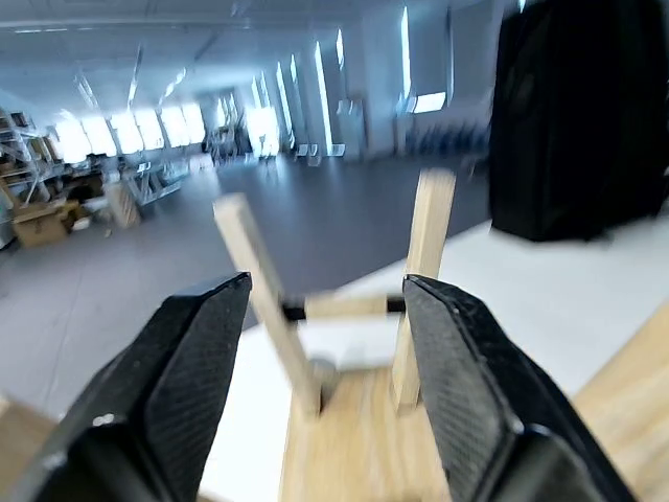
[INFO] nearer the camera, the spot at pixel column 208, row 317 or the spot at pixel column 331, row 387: the spot at pixel column 208, row 317
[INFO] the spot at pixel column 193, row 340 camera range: 2.5 inches
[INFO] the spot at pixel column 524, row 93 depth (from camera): 22.4 inches
